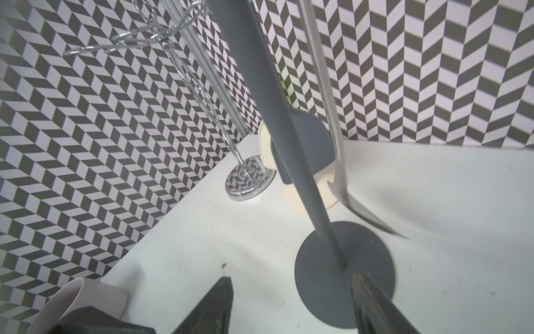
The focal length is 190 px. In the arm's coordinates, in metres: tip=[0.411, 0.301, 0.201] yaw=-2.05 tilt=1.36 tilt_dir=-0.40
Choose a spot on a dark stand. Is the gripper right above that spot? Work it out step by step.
Dark stand: at (323, 297)
Spot straight below the gripper: below the picture
Offset right in the picture ≈ -0.008 m
Offset up in the picture ≈ 0.056 m
Picture right, in the arm's axes = (cos(yaw), sin(yaw)) = (cos(-2.05), sin(-2.05)) = (-0.461, -0.887)
Picture up, in the arm's axes = (-sin(yaw), cos(yaw)) = (0.887, -0.461)
Move = offset right × picture right + offset up × picture up = -0.008 × (-0.461, -0.887) + 0.056 × (0.887, -0.461) = (0.053, -0.019) m
Goal = tip + move = (0.411, 0.301) + (0.053, -0.019) = (0.464, 0.282) m
Distance to move = √(0.053² + (-0.019)²) = 0.056 m
Lined up (within 0.02 m)? 0.056 ≥ 0.02, so no
